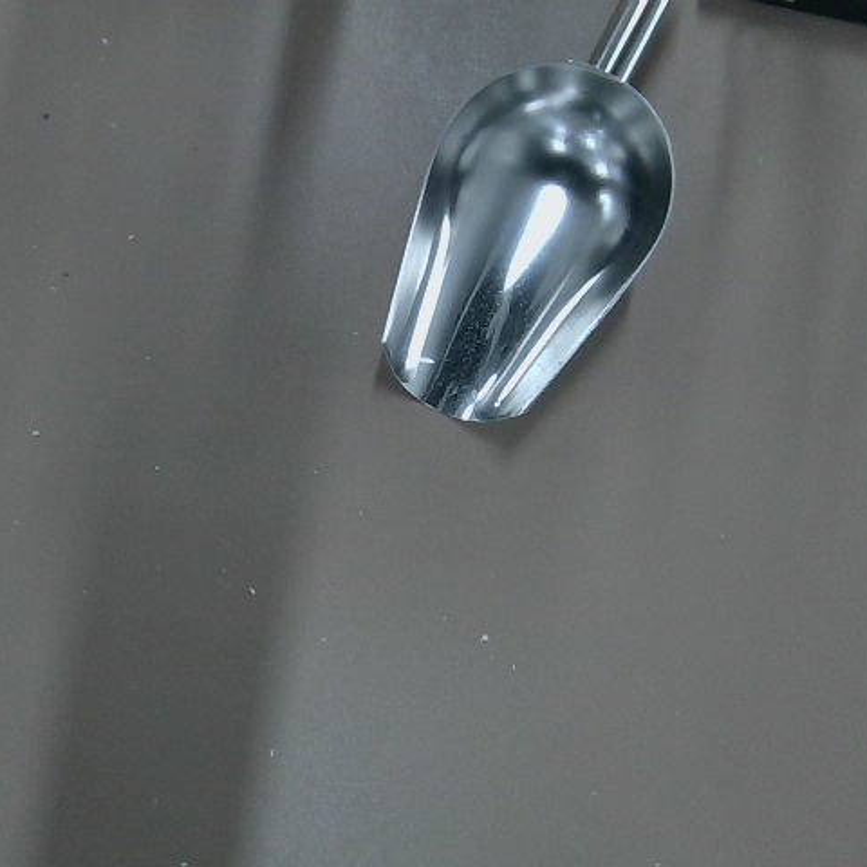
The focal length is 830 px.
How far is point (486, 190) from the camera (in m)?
0.347
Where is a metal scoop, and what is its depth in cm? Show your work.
Pixel: (542, 212)
Edge pixels: (434, 158), (652, 245)
Apparent span = sqrt((652 - 434)^2 + (245 - 158)^2) = 235 px
Physical span ≈ 9.5 cm
Distance from the camera = focal length * physical span / apparent span = 830 * 9.5 / 235 = 33.6 cm
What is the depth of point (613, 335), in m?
0.374
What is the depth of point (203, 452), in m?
0.370
